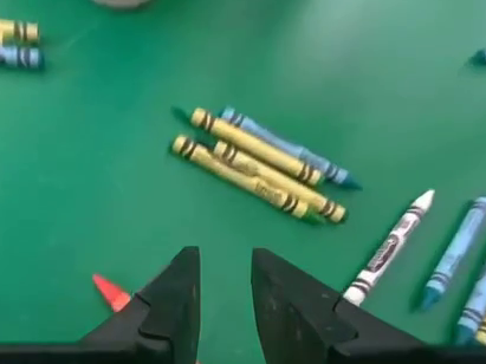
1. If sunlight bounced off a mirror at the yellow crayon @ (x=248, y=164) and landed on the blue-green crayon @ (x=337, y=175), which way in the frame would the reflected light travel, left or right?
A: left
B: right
B
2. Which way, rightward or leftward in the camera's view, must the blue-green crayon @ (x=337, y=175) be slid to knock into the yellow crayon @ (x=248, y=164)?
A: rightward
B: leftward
B
